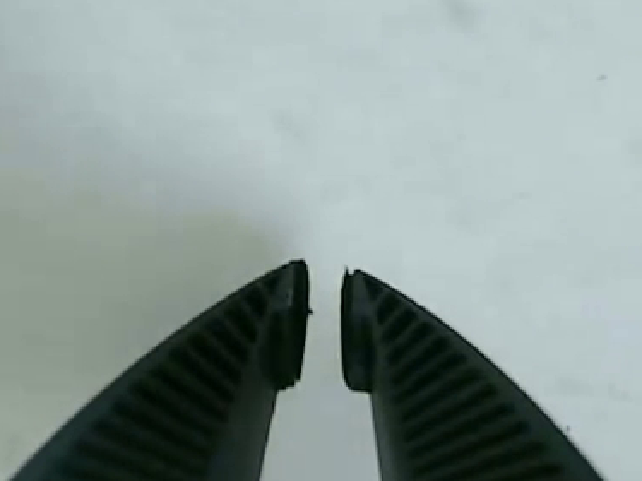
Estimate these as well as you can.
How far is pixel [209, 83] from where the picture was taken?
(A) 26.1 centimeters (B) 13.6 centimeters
(B)

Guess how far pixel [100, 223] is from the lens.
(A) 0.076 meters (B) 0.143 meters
(B)

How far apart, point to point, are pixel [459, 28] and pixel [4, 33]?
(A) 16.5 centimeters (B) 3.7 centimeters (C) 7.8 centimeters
(C)

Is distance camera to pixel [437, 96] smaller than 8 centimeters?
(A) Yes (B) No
(B)

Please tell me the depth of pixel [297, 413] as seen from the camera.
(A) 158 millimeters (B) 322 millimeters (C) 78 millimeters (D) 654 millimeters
(A)

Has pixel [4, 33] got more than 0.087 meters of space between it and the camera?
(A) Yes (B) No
(A)

